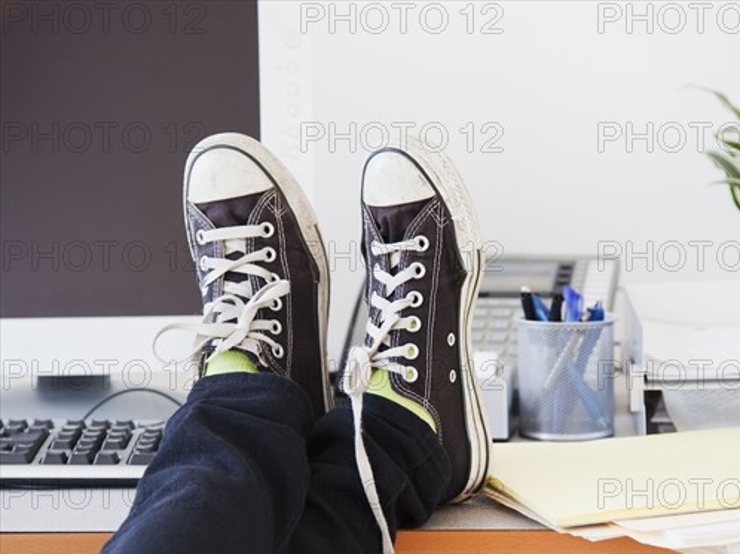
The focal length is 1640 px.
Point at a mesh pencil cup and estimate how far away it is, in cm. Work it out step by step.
Pixel: (566, 379)
Opposite edges: (563, 323), (568, 440)
Apparent span = sqrt((568 - 563)^2 + (440 - 323)^2) = 117 px
Physical span: about 10.1 cm
Distance from the camera = focal length * physical span / apparent span = 1640 * 10.1 / 117 = 141.6 cm
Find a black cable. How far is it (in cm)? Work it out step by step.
Pixel: (130, 391)
Opposite edges: (83, 415), (180, 401)
Apparent span = sqrt((180 - 83)^2 + (415 - 401)^2) = 98 px
Physical span: about 8.7 cm
Distance from the camera = focal length * physical span / apparent span = 1640 * 8.7 / 98 = 145.6 cm
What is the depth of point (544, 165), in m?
1.89
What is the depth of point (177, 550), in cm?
107.0
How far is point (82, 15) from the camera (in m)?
1.45
